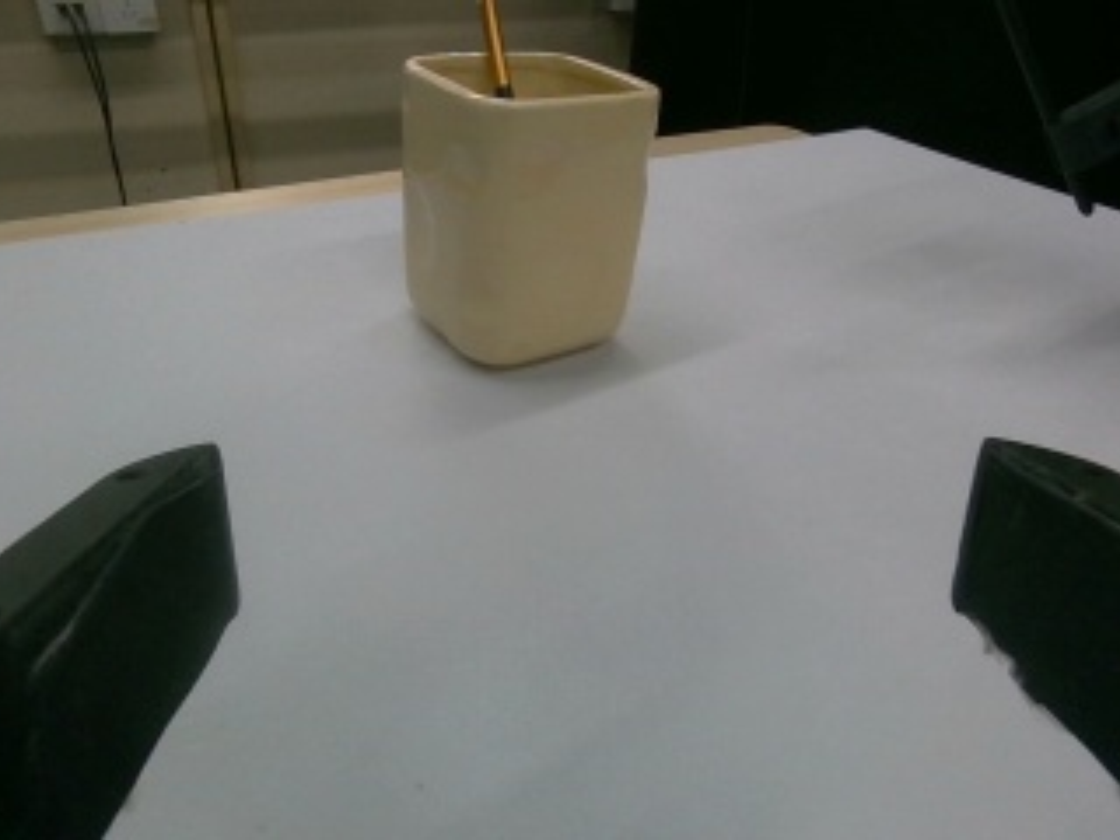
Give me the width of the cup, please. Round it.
My estimate is 10 centimetres.
